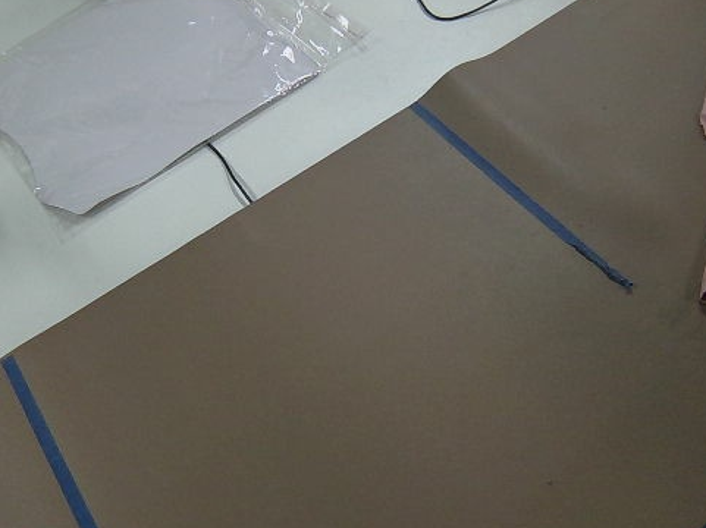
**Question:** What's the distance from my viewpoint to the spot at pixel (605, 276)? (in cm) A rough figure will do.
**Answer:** 51 centimeters

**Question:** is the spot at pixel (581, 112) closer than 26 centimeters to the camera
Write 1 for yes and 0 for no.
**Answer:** 0

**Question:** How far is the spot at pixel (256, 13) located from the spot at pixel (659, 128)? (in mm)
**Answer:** 518 millimeters

